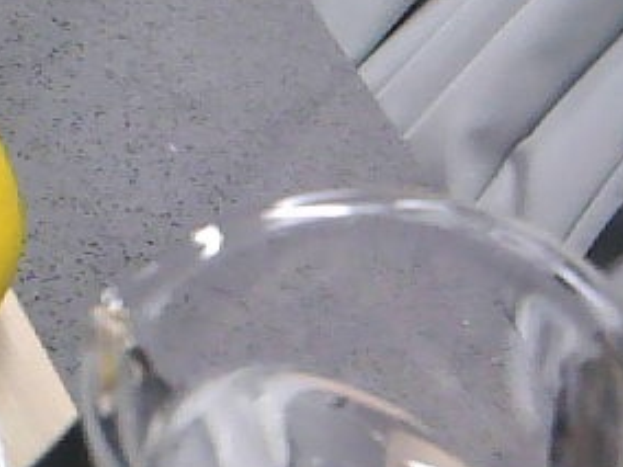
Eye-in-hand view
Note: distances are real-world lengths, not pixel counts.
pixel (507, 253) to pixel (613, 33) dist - 50 cm
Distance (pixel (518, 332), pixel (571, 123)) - 49 cm
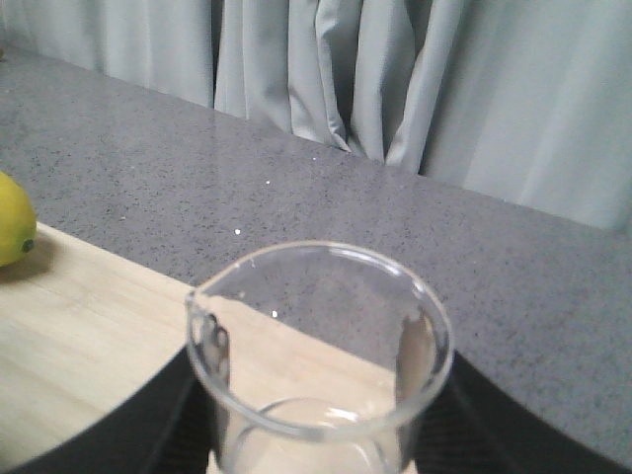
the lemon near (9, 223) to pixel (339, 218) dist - 26 cm
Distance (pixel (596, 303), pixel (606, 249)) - 10 cm
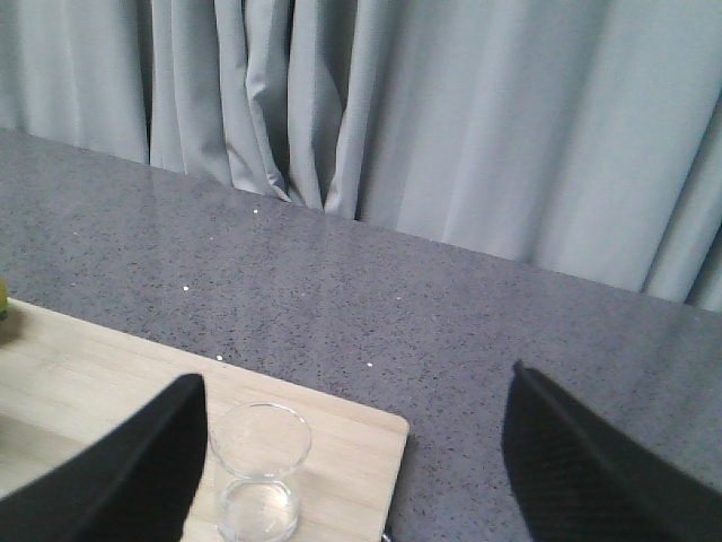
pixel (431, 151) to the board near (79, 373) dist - 44 cm
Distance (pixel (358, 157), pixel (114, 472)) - 60 cm
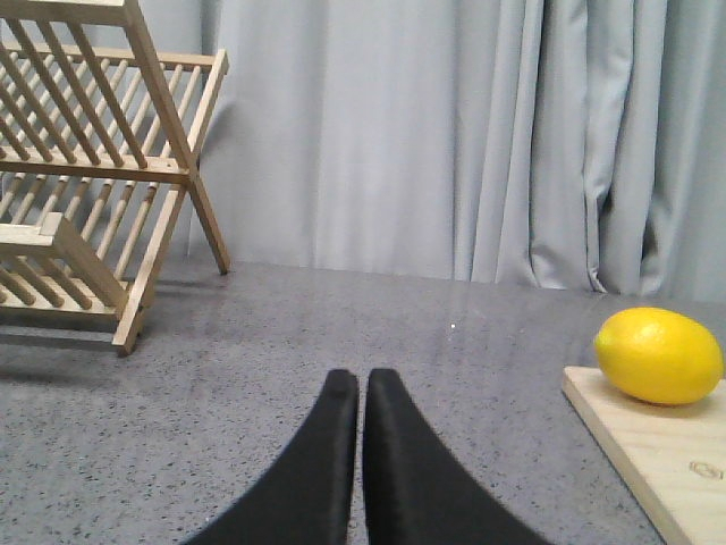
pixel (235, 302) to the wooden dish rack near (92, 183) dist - 20 cm
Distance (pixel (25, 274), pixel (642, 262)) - 72 cm
